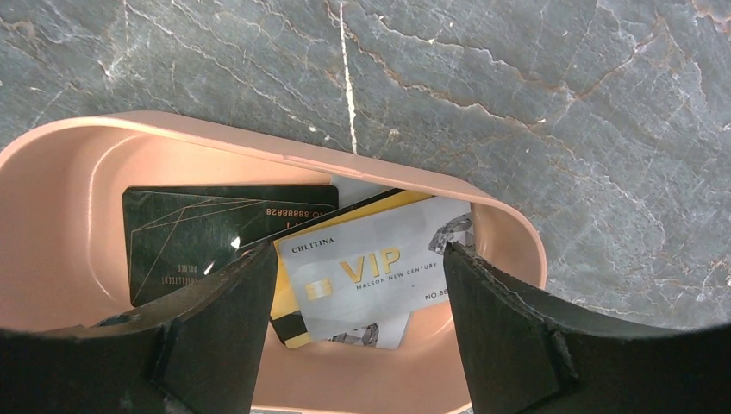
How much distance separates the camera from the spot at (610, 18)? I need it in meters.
roughly 0.159 m

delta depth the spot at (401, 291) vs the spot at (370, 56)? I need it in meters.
roughly 0.025 m

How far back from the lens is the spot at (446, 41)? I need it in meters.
roughly 0.153 m

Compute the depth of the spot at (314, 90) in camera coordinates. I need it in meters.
roughly 0.151 m

